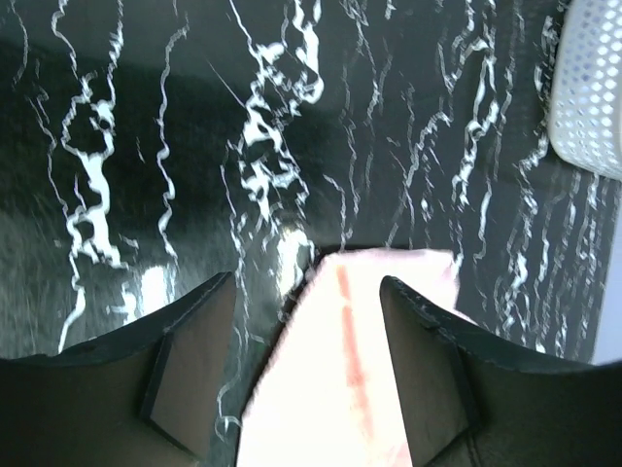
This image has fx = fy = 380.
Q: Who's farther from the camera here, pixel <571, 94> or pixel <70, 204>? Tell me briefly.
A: As for pixel <571, 94> and pixel <70, 204>, the farther away is pixel <571, 94>.
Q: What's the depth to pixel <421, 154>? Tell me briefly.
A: The z-distance from the camera to pixel <421, 154> is 33.4 centimeters.
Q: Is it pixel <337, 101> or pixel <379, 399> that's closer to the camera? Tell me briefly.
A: Depth-wise, of pixel <337, 101> and pixel <379, 399>, the nearer is pixel <337, 101>.
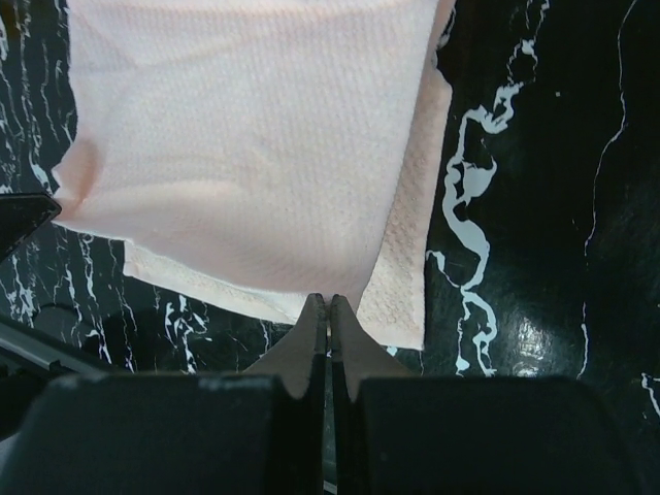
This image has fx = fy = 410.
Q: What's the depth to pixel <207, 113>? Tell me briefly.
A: The z-distance from the camera to pixel <207, 113> is 24.3 centimeters.
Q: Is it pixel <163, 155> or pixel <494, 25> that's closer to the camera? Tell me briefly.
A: Depth-wise, of pixel <163, 155> and pixel <494, 25>, the nearer is pixel <494, 25>.
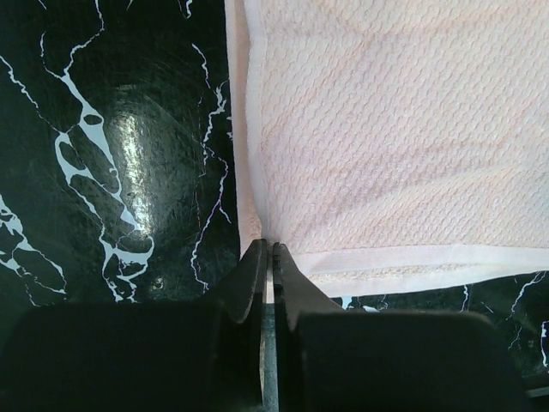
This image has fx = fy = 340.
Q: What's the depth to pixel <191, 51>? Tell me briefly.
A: The z-distance from the camera to pixel <191, 51> is 14.7 centimeters.
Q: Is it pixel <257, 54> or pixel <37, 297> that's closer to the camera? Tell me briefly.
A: Depth-wise, of pixel <257, 54> and pixel <37, 297>, the nearer is pixel <257, 54>.
